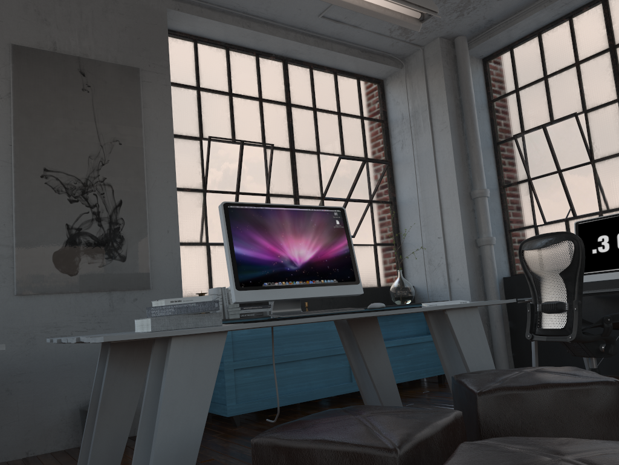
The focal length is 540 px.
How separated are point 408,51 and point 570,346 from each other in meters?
3.39

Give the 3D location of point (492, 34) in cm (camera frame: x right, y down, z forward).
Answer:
(175, -203, 512)

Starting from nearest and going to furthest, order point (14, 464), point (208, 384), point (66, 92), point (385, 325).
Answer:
point (208, 384) → point (14, 464) → point (66, 92) → point (385, 325)

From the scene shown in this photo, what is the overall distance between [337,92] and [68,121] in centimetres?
278

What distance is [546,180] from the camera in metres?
5.03

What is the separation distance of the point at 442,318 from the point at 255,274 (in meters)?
1.03

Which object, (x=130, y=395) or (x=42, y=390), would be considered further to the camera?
(x=42, y=390)

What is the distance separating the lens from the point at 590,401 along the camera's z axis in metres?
1.70

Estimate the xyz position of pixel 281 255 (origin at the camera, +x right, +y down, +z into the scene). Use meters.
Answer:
(-0.13, 0.04, 2.54)

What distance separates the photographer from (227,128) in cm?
472

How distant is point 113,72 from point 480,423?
11.3 feet

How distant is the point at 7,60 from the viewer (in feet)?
11.5

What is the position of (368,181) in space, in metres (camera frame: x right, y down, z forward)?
(0.59, -0.65, 5.35)

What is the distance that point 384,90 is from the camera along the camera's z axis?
586 cm

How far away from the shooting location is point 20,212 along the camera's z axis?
11.1 feet

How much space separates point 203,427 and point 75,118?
2.68 metres

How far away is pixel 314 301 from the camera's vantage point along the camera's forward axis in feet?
15.7

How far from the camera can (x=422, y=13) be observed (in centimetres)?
362

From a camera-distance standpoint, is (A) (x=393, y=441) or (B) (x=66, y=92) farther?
(B) (x=66, y=92)

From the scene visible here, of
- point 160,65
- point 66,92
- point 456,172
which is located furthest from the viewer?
point 456,172

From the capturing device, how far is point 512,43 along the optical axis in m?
5.27

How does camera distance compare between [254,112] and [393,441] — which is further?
[254,112]

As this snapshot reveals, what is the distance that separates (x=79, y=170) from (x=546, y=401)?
3.17m
